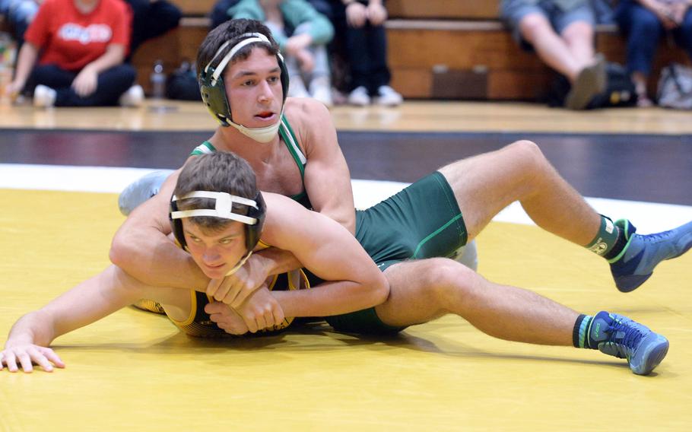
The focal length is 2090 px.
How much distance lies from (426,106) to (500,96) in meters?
1.43

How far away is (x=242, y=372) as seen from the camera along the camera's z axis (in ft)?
15.8

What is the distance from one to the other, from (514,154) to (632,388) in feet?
5.02

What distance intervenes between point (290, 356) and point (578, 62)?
11.7 metres

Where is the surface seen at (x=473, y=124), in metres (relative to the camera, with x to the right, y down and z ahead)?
(0.89, -0.64, 14.62)

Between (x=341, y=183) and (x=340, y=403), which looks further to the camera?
(x=341, y=183)

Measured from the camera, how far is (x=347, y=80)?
58.9 feet

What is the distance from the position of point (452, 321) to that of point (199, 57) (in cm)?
107

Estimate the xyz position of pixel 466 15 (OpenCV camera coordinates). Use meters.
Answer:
(1.07, -1.78, 18.59)

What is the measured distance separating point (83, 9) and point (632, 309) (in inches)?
390

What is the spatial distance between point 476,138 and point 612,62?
17.7 ft

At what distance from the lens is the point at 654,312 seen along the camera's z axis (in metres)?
5.95

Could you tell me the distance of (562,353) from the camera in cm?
512

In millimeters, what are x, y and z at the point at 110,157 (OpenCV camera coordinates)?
(-1253, -314, 11133)

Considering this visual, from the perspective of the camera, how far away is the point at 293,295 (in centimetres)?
515

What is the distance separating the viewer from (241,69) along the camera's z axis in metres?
5.35

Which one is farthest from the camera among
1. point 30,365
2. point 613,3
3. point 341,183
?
point 613,3

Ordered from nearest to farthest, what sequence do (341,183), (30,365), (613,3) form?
(30,365)
(341,183)
(613,3)

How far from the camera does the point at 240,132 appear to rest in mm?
5645

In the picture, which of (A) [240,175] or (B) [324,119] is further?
(B) [324,119]

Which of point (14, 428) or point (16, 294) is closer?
point (14, 428)

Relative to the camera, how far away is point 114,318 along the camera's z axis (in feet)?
19.2

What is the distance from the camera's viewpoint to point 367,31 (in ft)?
55.1
